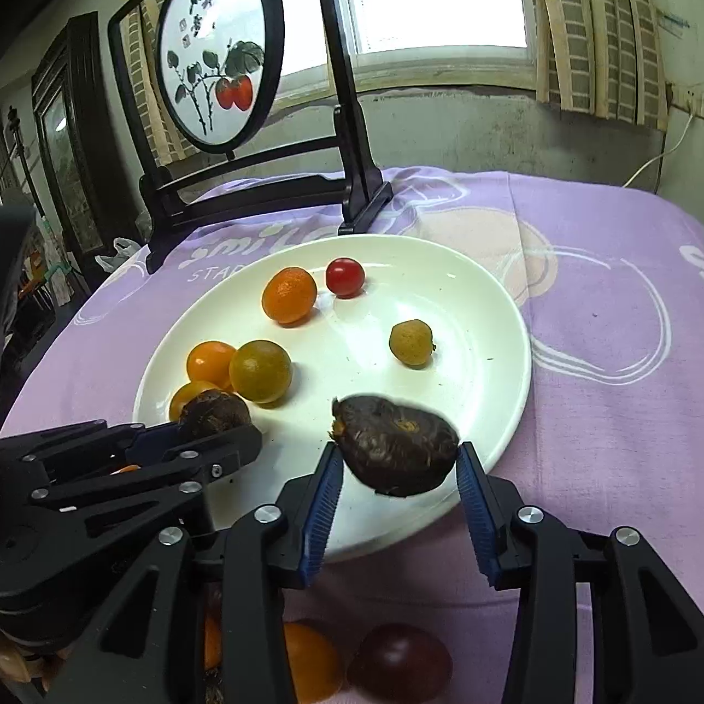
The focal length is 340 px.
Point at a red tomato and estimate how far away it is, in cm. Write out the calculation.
Location: (345, 275)
Edges: (345, 257), (345, 298)
Size in the image = 298 − 257 = 41 px
True size ≈ 3.2 cm
Depth = focal length × true size ÷ size in the image = 340 × 3.2 ÷ 41 = 26.5 cm
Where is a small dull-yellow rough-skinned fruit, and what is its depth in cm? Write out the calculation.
Location: (412, 345)
Edges: (406, 321), (417, 366)
Size in the image = √((417 − 406)² + (366 − 321)²) = 46 px
True size ≈ 2.7 cm
Depth = focal length × true size ÷ size in the image = 340 × 2.7 ÷ 46 = 20.0 cm
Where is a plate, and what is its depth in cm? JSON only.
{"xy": [475, 379], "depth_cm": 18.9}
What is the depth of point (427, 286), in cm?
24.4
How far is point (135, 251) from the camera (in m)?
0.86
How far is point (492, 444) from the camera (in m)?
0.14
